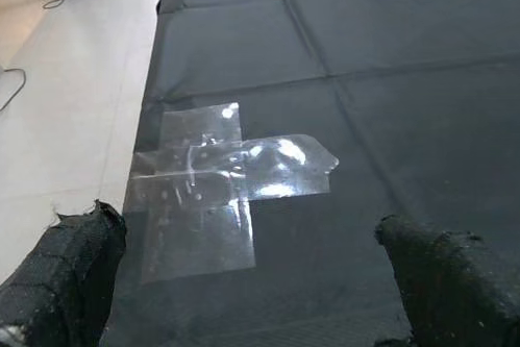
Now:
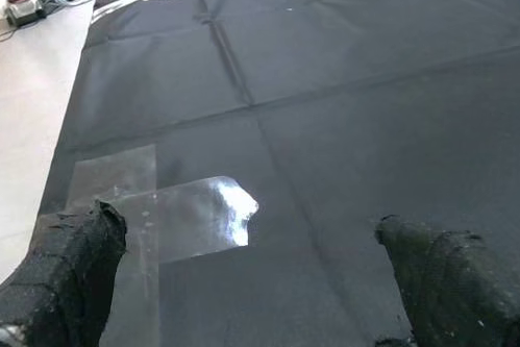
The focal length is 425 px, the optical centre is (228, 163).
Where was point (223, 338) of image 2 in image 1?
[310, 263]
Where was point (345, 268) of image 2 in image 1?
[422, 217]
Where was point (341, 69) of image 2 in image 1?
[414, 50]
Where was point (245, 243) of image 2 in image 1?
[327, 191]
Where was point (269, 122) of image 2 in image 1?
[345, 91]
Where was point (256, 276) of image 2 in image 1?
[338, 218]
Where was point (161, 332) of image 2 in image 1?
[254, 254]
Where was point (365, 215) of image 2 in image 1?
[440, 176]
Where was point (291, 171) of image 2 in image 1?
[368, 134]
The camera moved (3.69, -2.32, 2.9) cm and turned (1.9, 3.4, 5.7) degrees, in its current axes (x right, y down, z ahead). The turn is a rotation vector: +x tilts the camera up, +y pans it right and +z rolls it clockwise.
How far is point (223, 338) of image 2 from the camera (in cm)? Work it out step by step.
In image 1: (310, 263)
Lens distortion: small
With the camera's turn undone = (310, 263) rotated by (-1.9, -3.4, -5.7) degrees = (295, 269)
Disparity in x = 295 - 223 = 72 px
Pixels from centre = 295 - 228 = 67 px
Depth = (focal length * move right - pixels from centre * move ahead) / disparity = (425 * 3.69 - 67 * 2.9) / 72 = (1568.25 - 194.3) / 72 = 1373.95 / 72 = 19.1 cm
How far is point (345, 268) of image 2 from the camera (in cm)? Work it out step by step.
In image 1: (422, 217)
Lens distortion: small
With the camera's turn undone = (422, 217) rotated by (-1.9, -3.4, -5.7) degrees = (398, 212)
Disparity in y = 212 - 268 = -56 px
Pixels from centre = 212 - 163 = 49 px
Depth = (focal length * move down - pixels from centre * move ahead) / disparity = (425 * (-2.32) - 49 * 2.9) / (-56) = (-986 - 142.1) / (-56) = -1128.1 / (-56) = 20.1 cm
